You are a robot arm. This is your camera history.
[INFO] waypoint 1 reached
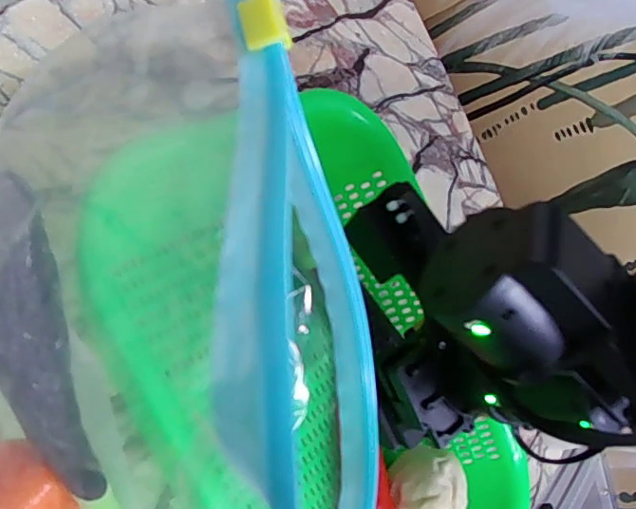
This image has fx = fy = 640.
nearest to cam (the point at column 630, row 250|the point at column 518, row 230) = point at column 518, row 230
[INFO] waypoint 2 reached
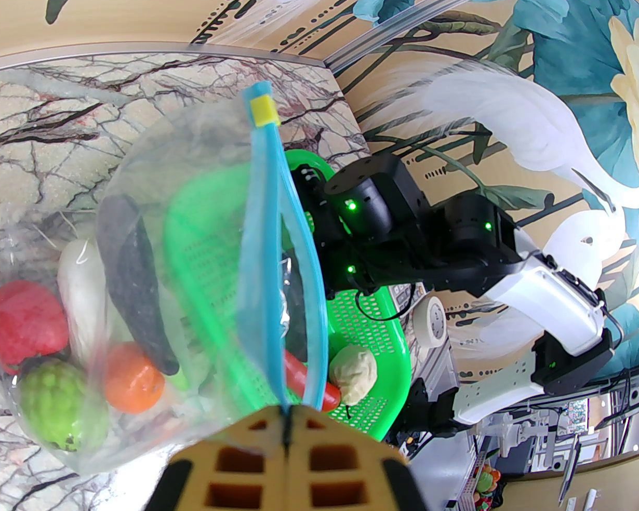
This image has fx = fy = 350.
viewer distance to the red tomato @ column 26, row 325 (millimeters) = 174
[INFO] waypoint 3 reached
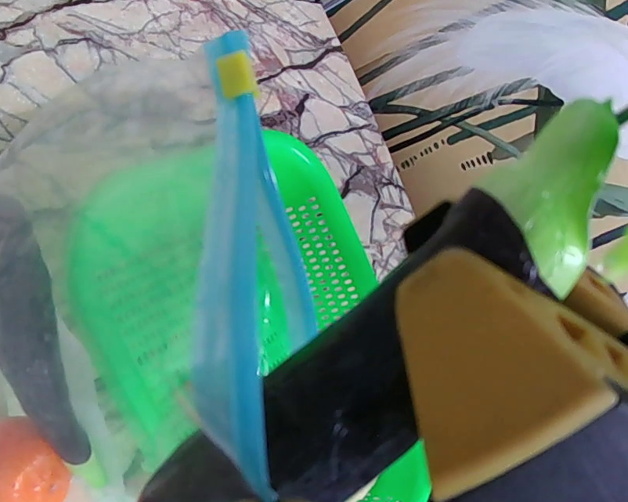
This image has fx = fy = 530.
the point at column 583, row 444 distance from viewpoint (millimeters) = 67
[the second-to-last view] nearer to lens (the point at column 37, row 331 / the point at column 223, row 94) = point at column 37, row 331
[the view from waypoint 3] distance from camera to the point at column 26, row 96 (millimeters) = 354
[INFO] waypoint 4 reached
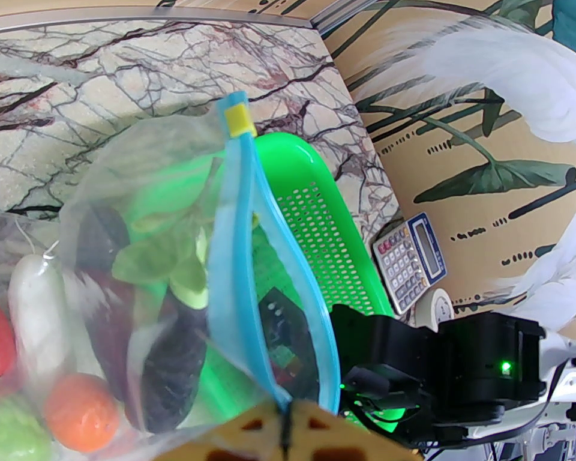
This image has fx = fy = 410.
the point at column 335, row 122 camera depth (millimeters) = 695
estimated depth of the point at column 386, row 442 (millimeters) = 69
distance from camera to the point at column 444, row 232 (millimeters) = 809
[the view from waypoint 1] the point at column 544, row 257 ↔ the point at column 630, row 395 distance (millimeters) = 75
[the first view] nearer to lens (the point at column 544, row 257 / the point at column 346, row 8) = point at column 544, row 257
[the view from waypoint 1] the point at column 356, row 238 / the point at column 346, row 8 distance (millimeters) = 373
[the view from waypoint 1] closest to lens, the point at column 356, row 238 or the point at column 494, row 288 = point at column 494, row 288
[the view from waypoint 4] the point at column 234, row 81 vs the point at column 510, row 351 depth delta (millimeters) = 291
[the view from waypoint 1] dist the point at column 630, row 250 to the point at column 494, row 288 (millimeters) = 615
